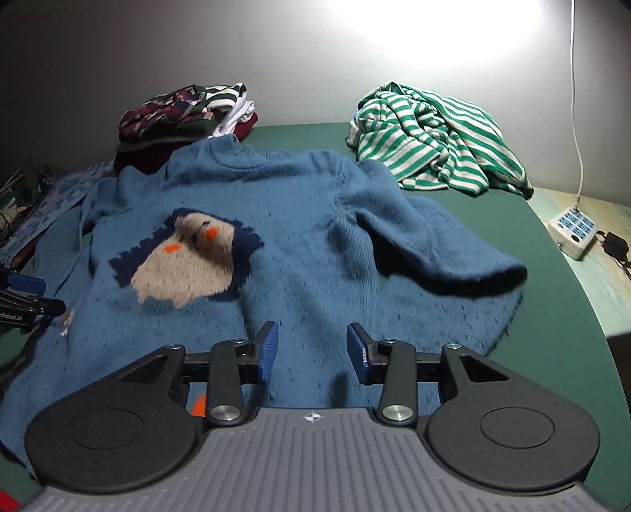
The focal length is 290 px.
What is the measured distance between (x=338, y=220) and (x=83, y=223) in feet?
1.221

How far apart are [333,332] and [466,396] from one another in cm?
14.4

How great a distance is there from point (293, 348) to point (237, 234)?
12.6 cm

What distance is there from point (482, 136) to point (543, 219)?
326 mm

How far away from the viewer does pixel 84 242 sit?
32.6cm

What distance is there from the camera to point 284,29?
1.649 feet

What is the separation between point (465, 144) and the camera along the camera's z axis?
38.4cm

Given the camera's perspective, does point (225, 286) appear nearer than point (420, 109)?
Yes

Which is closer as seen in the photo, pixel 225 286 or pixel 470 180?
pixel 225 286

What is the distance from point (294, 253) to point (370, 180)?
155mm

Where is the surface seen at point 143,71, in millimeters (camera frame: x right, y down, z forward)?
(-456, -494, 567)

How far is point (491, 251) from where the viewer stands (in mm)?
243

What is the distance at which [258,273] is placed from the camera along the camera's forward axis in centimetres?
24.0

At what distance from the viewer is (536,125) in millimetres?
542

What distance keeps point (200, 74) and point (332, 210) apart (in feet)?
1.831

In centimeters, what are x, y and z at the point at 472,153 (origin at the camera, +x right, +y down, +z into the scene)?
(23.7, -15.5, 37.8)

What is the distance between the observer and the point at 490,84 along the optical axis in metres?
0.511

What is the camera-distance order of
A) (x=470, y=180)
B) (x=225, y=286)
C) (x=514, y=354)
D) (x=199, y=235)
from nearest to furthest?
(x=514, y=354), (x=225, y=286), (x=199, y=235), (x=470, y=180)

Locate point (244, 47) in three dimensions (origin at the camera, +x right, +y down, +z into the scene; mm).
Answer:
(-161, -480, 535)

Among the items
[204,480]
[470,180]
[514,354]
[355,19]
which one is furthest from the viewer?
[355,19]

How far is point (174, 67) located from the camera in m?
0.566

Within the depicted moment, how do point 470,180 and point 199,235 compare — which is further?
point 470,180

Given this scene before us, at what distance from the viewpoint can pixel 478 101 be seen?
545 millimetres
